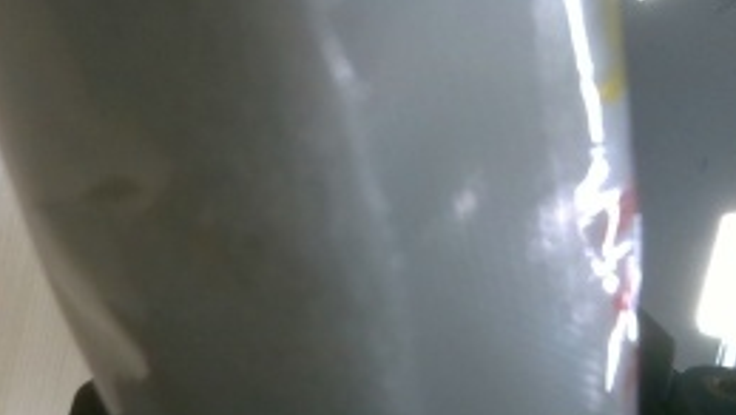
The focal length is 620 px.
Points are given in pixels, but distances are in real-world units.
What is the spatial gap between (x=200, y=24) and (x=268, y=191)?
0.57 inches

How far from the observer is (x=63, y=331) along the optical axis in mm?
361

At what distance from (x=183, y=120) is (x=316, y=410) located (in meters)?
0.03

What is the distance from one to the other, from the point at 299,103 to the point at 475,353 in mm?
29

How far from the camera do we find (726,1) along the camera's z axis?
1411 millimetres

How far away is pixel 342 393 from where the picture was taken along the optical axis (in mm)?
56

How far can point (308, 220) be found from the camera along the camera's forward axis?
0.173 feet

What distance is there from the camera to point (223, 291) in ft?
0.18

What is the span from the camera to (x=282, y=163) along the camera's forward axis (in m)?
0.05

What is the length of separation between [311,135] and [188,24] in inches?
0.51

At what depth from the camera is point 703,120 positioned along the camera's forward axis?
1.46 meters

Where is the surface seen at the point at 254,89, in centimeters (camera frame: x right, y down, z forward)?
(-0.9, -1.0, 5.0)

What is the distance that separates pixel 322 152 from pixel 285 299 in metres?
0.01

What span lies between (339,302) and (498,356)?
0.057 feet

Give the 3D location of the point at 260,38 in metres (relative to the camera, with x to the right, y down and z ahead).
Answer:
(-0.009, -0.013, 0.050)

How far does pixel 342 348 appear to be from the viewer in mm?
55

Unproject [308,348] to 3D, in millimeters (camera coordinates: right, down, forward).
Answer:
(-5, 13, 55)

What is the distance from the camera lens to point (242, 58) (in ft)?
0.16
